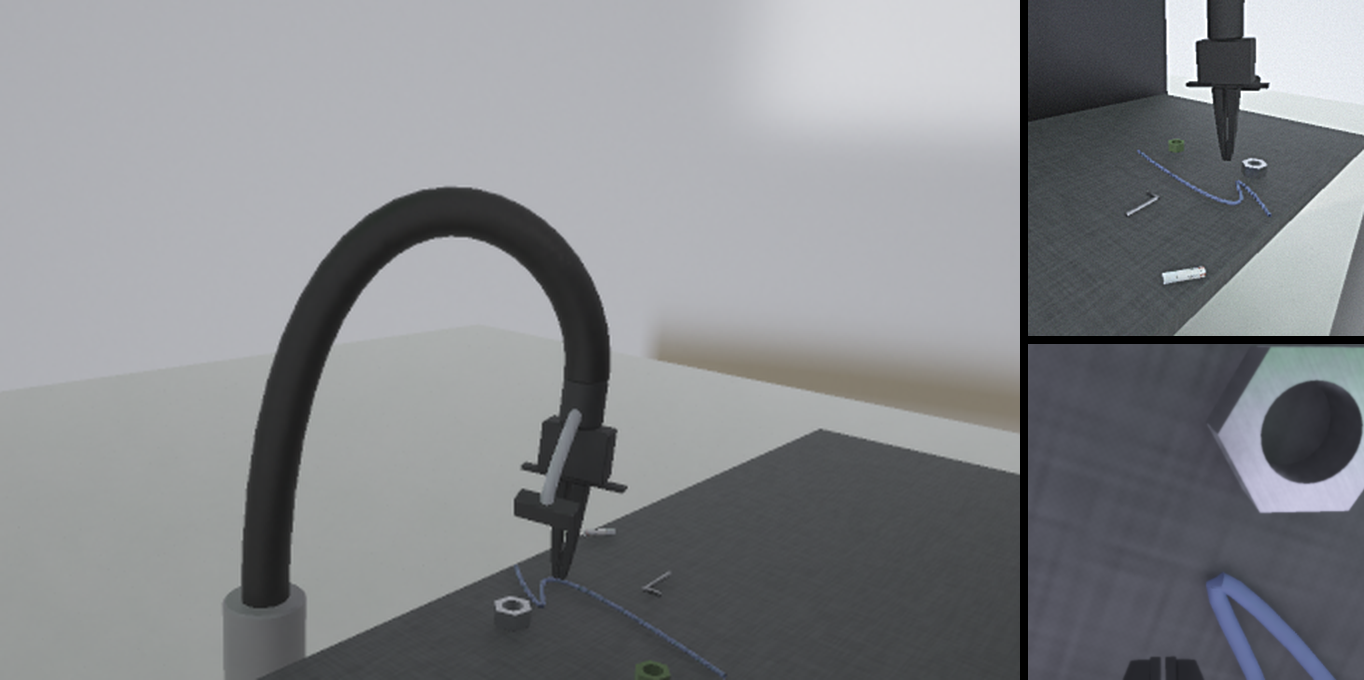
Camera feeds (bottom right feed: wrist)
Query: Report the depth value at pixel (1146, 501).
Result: It's 0.143 metres away.
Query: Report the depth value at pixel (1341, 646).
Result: It's 0.166 metres away.
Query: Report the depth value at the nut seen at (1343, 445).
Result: It's 0.132 metres away.
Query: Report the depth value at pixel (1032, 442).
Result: It's 0.133 metres away.
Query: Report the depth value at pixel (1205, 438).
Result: It's 0.139 metres away.
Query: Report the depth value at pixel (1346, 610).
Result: It's 0.162 metres away.
